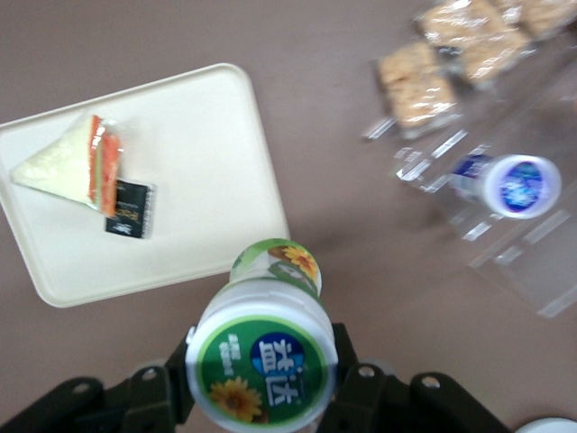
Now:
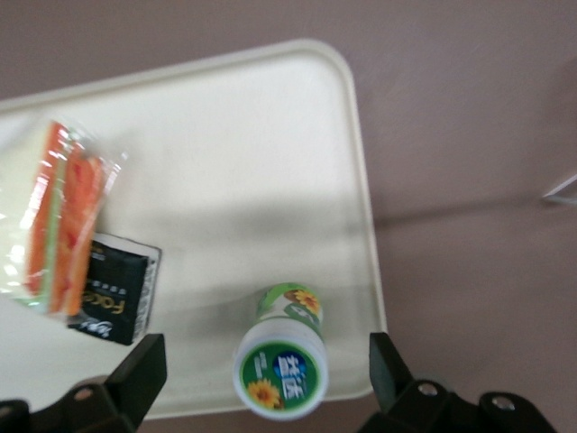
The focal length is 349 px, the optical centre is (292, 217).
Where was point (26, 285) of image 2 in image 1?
[88, 196]
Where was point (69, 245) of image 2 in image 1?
[106, 180]
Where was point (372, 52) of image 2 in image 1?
[262, 65]
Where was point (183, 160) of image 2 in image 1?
[164, 132]
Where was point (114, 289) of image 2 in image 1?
[130, 205]
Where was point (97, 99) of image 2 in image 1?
[113, 101]
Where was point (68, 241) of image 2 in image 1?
[105, 178]
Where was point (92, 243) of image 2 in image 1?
[117, 181]
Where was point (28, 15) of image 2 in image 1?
[72, 57]
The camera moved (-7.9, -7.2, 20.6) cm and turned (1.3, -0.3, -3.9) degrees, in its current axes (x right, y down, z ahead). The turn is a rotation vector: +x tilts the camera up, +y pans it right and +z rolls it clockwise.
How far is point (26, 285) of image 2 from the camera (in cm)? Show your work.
Same point in image 1: (88, 196)
Lens distortion: small
Corrected for the turn = (88, 196) rotated by (-1.3, 0.3, 3.9) degrees = (92, 190)
Disparity in y = 190 - 285 = -95 px
Pixels from centre = 190 - 217 = -27 px
Depth = (focal length * move down - pixels from centre * move ahead) / disparity = (349 * (-7.2) - (-27) * 20.6) / (-95) = (-2512.8 - (-556.2)) / (-95) = -1956.6 / (-95) = 20.6 cm
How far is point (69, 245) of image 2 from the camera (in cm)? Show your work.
Same point in image 1: (106, 180)
Lens distortion: small
Corrected for the turn = (106, 180) rotated by (-1.3, 0.3, 3.9) degrees = (111, 176)
Disparity in y = 176 - 245 = -69 px
Pixels from centre = 176 - 217 = -41 px
Depth = (focal length * move down - pixels from centre * move ahead) / disparity = (349 * (-7.2) - (-41) * 20.6) / (-69) = (-2512.8 - (-844.6)) / (-69) = -1668.2 / (-69) = 24.2 cm
